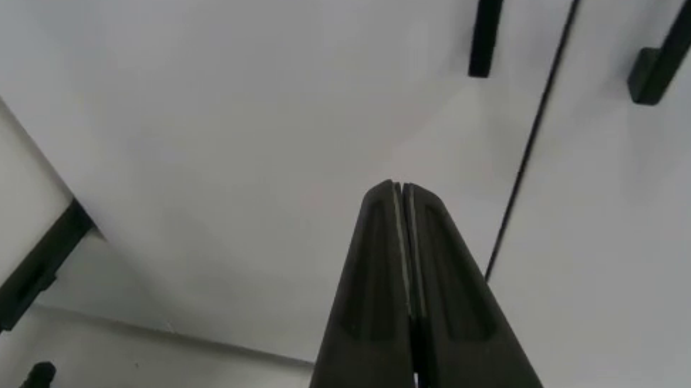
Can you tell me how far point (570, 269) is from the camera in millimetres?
352

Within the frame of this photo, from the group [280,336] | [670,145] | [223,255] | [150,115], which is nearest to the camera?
[670,145]

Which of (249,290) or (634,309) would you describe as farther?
(249,290)

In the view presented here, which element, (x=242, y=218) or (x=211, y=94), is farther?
(x=242, y=218)

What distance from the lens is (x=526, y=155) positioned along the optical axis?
28.0 centimetres

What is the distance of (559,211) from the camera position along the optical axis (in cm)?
30.8

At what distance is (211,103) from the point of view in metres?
0.306

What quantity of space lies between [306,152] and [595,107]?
6.98 inches

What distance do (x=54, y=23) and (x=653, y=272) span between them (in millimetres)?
432

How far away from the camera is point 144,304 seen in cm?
62.6

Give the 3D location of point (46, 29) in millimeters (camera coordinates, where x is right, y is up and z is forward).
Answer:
(-180, 99, 292)

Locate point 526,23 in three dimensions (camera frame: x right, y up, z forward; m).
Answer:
(0.085, 0.080, 0.218)

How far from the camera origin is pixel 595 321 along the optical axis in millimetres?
400

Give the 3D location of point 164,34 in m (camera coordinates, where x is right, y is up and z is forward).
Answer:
(-0.103, 0.091, 0.273)

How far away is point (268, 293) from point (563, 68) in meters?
0.381

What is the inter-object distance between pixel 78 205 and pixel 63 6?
0.269 m

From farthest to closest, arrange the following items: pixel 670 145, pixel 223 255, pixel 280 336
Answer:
pixel 280 336
pixel 223 255
pixel 670 145

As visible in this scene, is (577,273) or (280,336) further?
(280,336)

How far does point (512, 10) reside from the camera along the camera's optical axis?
0.215 meters

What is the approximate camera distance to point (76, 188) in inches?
17.04

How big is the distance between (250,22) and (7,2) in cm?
15.0

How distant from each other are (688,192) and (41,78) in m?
0.423

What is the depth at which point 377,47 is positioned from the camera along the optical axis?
0.810 feet
